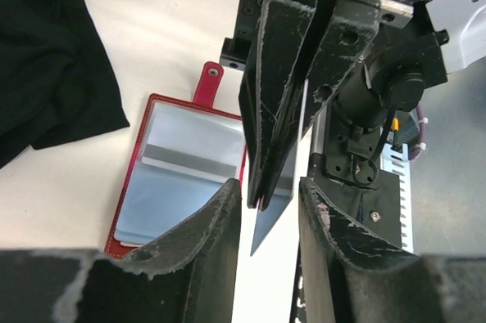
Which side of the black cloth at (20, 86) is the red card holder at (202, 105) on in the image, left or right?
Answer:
Right.
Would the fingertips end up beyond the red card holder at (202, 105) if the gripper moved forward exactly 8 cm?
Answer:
No.
